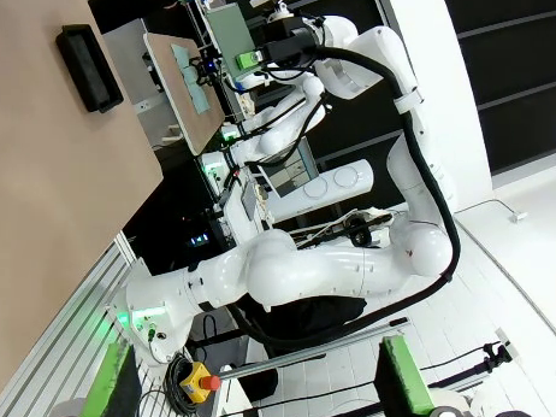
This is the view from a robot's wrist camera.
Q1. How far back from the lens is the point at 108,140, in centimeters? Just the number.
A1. 80.6

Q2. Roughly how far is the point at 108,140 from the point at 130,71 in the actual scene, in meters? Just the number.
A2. 2.809

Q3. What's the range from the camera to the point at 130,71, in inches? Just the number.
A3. 129.7

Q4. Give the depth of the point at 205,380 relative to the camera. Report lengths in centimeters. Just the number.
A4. 100.1

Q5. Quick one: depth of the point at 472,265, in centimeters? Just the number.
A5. 376.8

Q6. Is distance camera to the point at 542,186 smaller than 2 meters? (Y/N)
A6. N.

